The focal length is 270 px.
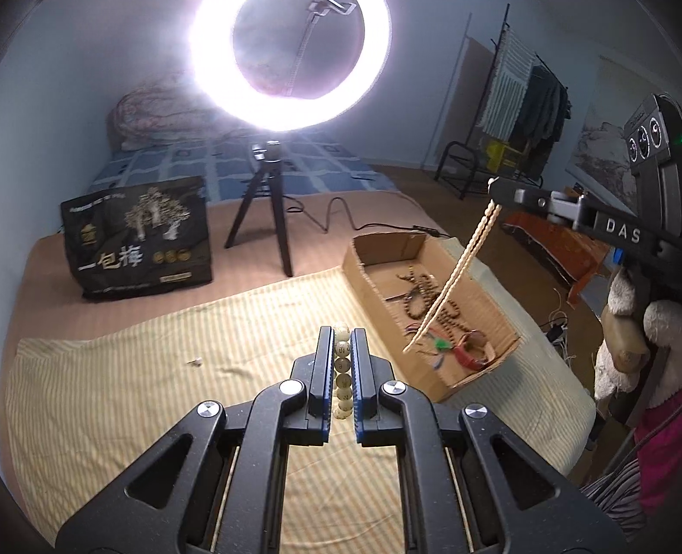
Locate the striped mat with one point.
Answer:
(122, 384)

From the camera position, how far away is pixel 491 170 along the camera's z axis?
1819 millimetres

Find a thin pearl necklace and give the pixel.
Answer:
[451,280]

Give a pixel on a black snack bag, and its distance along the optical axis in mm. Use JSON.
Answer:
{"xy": [140, 241], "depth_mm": 288}

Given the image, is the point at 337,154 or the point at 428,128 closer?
the point at 337,154

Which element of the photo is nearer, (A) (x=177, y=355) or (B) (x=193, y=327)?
(A) (x=177, y=355)

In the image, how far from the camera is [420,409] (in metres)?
0.069

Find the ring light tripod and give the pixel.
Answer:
(278,211)

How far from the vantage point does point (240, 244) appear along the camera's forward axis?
440 mm

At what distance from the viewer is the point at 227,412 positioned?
0.230ft

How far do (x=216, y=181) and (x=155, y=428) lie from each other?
60.4 centimetres

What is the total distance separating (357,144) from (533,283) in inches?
57.86

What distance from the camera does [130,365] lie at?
232mm

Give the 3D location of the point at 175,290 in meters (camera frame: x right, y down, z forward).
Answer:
(-0.243, 0.022, 0.337)

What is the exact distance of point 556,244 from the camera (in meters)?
1.226

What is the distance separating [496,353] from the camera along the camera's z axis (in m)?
0.344

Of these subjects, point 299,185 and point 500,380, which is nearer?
point 500,380

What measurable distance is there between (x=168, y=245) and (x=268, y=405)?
1.070 feet

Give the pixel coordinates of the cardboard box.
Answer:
[451,384]

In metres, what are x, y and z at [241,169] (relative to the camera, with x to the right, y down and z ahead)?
(-0.293, -0.312, 0.697)

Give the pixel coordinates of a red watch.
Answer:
(471, 353)

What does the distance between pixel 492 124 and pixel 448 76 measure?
0.518m

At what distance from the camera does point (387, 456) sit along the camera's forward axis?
0.235 meters
